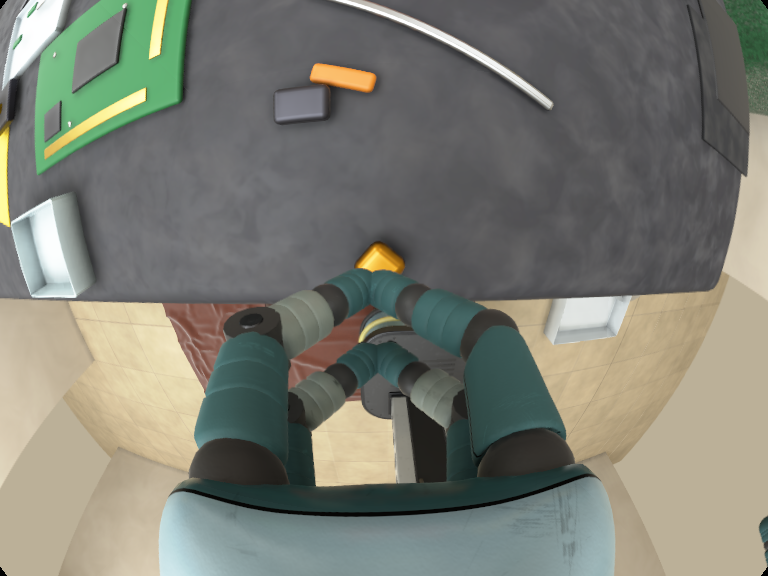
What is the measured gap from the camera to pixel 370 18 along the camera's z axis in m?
0.148

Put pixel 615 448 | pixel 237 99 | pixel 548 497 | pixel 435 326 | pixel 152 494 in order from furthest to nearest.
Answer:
1. pixel 615 448
2. pixel 152 494
3. pixel 237 99
4. pixel 435 326
5. pixel 548 497

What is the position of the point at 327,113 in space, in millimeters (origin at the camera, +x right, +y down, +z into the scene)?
(-40, -122, 172)

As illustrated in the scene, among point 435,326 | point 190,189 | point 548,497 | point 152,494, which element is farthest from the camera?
point 152,494

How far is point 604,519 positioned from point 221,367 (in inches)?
3.08

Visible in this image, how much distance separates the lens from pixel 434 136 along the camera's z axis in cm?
19.4

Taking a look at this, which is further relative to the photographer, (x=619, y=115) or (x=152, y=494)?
(x=152, y=494)

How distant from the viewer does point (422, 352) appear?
90.4 centimetres

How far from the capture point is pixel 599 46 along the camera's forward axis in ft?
0.473

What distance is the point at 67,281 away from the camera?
22.4 centimetres

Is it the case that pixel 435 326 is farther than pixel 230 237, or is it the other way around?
pixel 230 237

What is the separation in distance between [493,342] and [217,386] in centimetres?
6.5

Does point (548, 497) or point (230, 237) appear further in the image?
point (230, 237)

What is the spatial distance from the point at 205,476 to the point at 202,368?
155.7cm

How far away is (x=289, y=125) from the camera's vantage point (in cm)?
18.5

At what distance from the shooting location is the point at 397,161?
0.663 ft

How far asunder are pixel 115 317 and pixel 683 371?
4.439 meters

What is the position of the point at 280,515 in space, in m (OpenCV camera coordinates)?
(-0.013, 0.028, 0.026)

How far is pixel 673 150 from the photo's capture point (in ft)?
0.596

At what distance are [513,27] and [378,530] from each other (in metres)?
0.292

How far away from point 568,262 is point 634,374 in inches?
83.58

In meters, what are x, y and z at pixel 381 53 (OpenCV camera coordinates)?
(-0.002, -0.175, 0.163)

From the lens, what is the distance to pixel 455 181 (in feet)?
0.687
